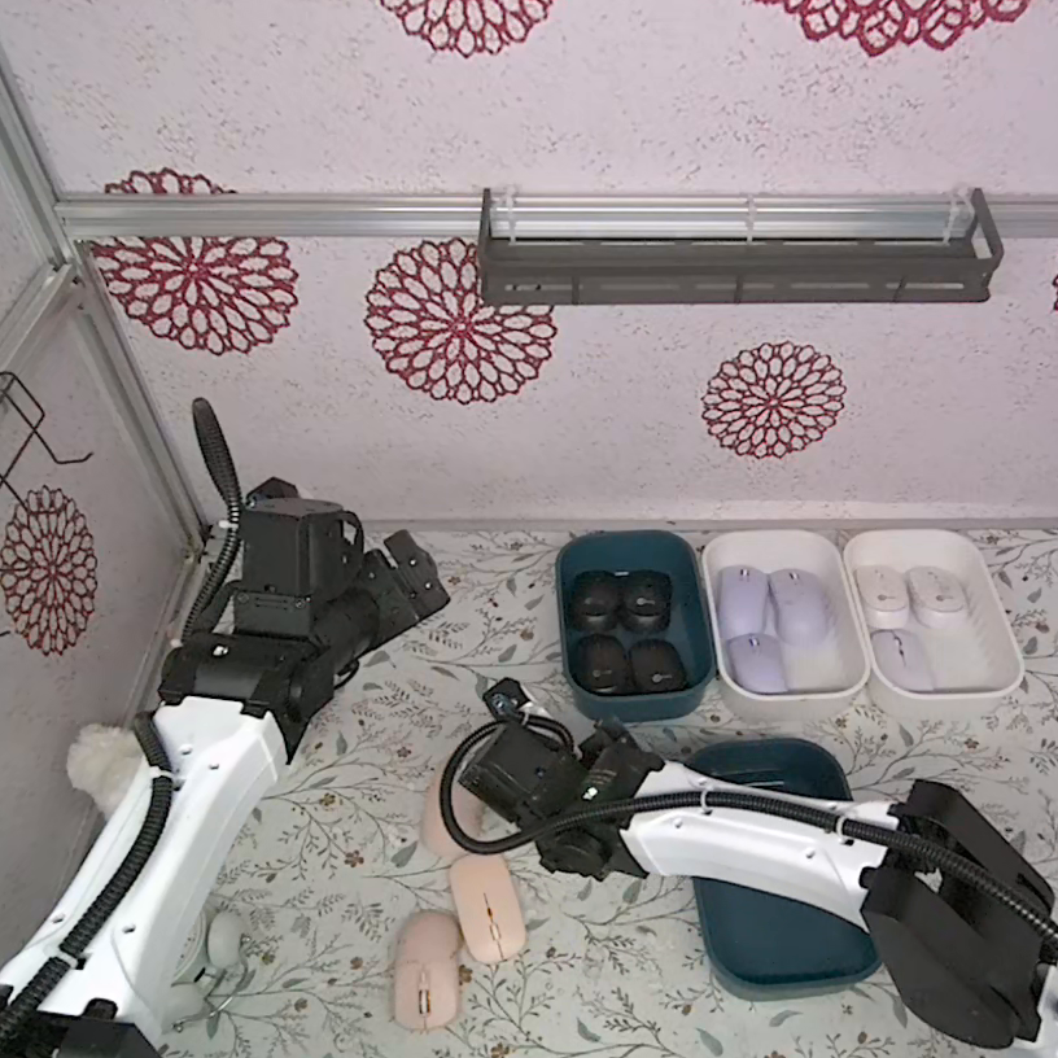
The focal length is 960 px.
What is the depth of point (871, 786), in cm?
101.0
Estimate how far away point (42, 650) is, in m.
0.964
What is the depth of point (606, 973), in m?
0.879
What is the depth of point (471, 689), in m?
1.076
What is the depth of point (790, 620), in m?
1.126
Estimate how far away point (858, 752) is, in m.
1.029
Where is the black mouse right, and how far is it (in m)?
(589, 597), 1.130 m
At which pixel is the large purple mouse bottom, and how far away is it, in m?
(804, 602), 1.121 m
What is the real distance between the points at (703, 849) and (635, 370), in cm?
66.3
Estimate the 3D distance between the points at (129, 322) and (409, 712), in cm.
52.0
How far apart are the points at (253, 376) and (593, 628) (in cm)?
48.6
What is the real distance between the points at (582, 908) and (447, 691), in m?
0.296
